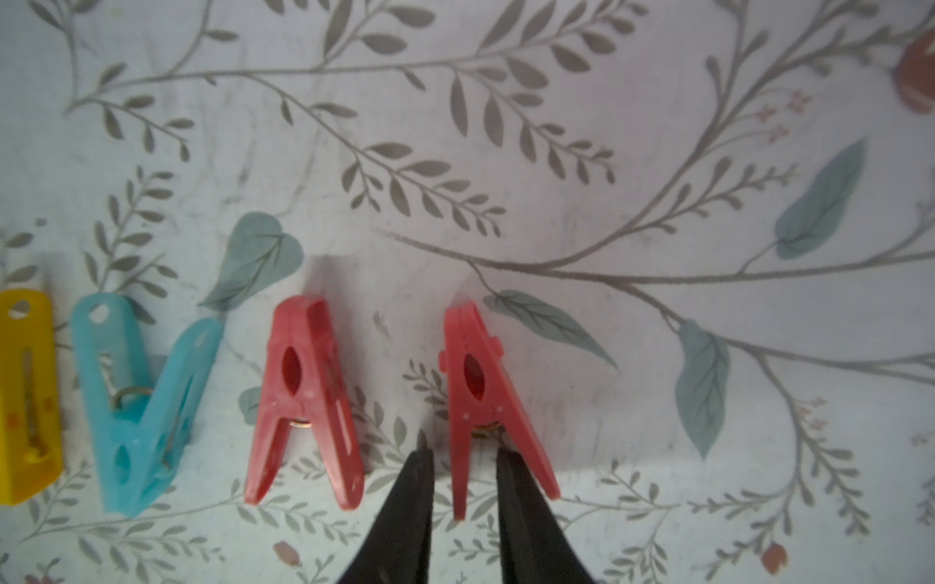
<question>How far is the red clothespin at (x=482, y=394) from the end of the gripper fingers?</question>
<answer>~2.8 cm.</answer>
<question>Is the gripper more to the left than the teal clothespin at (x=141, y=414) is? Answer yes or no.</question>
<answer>No.</answer>
